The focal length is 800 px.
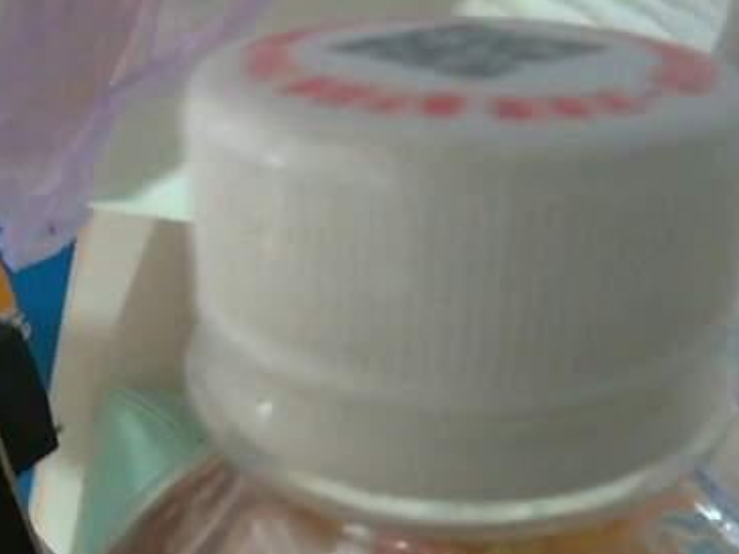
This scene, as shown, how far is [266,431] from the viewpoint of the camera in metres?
0.08

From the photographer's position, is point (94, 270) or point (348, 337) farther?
point (94, 270)

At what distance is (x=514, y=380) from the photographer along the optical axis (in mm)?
67

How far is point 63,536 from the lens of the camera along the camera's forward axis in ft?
2.22

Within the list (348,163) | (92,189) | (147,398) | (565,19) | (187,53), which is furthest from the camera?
(147,398)

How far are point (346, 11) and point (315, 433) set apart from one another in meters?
0.15

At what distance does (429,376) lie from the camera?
67 mm

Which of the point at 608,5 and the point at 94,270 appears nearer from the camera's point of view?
the point at 608,5

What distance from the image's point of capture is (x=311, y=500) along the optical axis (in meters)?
0.07

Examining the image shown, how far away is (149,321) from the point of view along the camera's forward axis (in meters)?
0.71

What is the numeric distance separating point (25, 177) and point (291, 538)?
169 mm

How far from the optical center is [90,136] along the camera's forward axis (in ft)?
0.69

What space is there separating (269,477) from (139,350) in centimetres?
65.6

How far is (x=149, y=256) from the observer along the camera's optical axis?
0.70m

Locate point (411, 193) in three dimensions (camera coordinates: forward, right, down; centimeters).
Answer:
(6.3, 0.3, -0.6)

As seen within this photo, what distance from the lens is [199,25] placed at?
19.2cm

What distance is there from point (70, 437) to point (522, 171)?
26.92 inches

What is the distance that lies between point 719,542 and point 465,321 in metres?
0.04

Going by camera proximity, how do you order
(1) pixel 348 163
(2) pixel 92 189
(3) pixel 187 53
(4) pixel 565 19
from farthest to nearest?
1. (4) pixel 565 19
2. (2) pixel 92 189
3. (3) pixel 187 53
4. (1) pixel 348 163

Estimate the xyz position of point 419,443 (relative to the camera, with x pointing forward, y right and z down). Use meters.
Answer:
(0.070, 0.004, 0.015)

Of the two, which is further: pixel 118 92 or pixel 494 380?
pixel 118 92

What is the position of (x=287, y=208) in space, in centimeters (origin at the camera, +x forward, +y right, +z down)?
(6.7, -0.7, -0.6)

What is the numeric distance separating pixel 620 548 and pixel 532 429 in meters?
0.02
